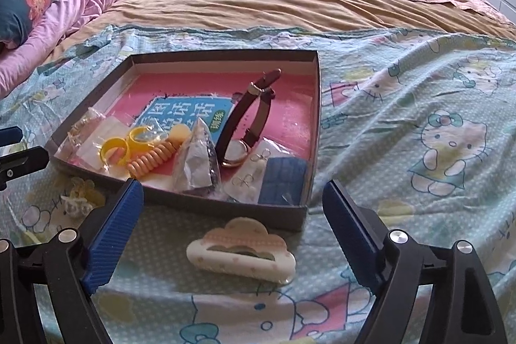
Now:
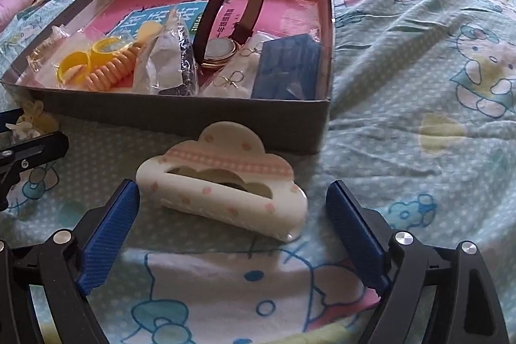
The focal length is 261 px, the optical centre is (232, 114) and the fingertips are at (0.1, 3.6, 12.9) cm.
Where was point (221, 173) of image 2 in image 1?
[242, 247]
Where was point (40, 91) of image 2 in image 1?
[92, 174]
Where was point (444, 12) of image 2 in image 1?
[415, 105]
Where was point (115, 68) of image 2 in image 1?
[152, 159]
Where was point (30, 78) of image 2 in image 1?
[71, 152]
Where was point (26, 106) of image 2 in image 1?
[76, 182]
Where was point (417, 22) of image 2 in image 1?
[389, 121]
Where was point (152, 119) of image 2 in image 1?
[188, 207]
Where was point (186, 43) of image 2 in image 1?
[212, 150]
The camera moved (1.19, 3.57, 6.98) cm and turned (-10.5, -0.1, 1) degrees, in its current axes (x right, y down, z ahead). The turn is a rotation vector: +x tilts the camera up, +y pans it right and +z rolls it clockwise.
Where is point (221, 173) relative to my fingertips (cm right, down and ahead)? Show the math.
Same point in image 1: (242, 247)
Lens distortion: large, but it has little effect on this depth
With the camera's turn undone = (242, 247) rotated by (10.5, 0.1, -1) degrees = (243, 191)
Disparity in x = 243 − 221 = 22 px
Pixels from centre = 243 − 232 = 11 px
Depth = (focal length × move right − pixels from centre × move ahead) ÷ disparity = (261 × 1.19 − 11 × 6.98) ÷ 22 = (310.59 − 76.78) ÷ 22 = 233.81 ÷ 22 = 10.6 cm
Right of the camera = (x − centre x) × depth ÷ focal length = (221 − 232) × 10.6 ÷ 261 = -0.4 cm
Down from the camera = (y − centre y) × depth ÷ focal length = (173 − 114) × 10.6 ÷ 261 = 2.4 cm
Offset = (right, down, depth) − fingertips = (-0.4, 2.4, 10.6) − (0.1, 3.6, 12.9) = (-0.5, -1.2, -2.3) cm
Would the fingertips close on that exact spot? maybe
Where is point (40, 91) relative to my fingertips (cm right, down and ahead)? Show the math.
Same point in image 1: (92, 174)
Lens distortion: too large to triangulate
Depth ≈ 15.6 cm
Right of the camera ≈ -14.4 cm
Down from the camera ≈ -1.8 cm
Offset = (right, down, depth) − fingertips = (-14.4, -1.8, 15.6) − (0.1, 3.6, 12.9) = (-14.5, -5.4, 2.7) cm
Would the fingertips close on that exact spot? no
